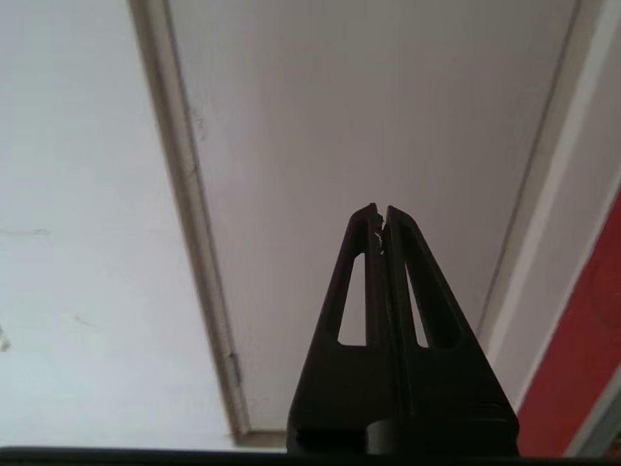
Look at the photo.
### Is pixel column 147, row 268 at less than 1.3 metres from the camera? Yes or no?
Yes

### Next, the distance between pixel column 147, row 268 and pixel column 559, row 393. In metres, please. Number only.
0.755

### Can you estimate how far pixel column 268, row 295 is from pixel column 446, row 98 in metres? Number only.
0.460

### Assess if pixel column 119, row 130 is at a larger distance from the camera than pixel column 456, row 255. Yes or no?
No

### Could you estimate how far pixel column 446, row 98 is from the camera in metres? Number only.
0.566

